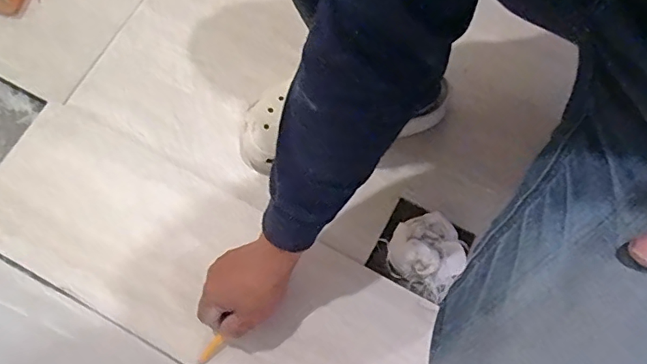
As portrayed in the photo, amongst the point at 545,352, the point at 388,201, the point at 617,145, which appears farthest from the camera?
the point at 388,201

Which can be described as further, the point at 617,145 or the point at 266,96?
the point at 266,96

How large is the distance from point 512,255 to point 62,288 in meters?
0.529

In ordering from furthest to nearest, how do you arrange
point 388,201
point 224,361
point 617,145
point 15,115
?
point 15,115 → point 388,201 → point 224,361 → point 617,145

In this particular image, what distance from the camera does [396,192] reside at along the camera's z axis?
2.137 feet

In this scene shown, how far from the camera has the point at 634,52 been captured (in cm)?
33.5

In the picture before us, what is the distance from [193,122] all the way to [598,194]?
52.5 centimetres

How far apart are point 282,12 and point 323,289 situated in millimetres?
398

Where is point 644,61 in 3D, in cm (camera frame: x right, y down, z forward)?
(20.8, -7.8, 33.0)

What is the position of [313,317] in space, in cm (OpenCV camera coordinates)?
(-1.2, 15.9, 59.9)

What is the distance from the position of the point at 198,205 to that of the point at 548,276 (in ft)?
1.474

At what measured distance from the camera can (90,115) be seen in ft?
2.281

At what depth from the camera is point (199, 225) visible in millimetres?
628

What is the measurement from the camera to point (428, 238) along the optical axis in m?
0.599

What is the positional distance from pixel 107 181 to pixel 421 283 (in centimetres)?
42.1

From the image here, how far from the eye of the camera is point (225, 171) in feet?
2.175

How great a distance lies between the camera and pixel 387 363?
586 mm

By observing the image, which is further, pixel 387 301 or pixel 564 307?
pixel 387 301

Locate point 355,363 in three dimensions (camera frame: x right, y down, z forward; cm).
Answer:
(3.7, 21.0, 58.8)

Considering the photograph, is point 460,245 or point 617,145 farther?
point 460,245

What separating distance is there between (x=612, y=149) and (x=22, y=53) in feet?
2.481

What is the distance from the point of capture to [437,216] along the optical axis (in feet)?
2.013

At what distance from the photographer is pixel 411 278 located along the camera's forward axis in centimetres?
61.4
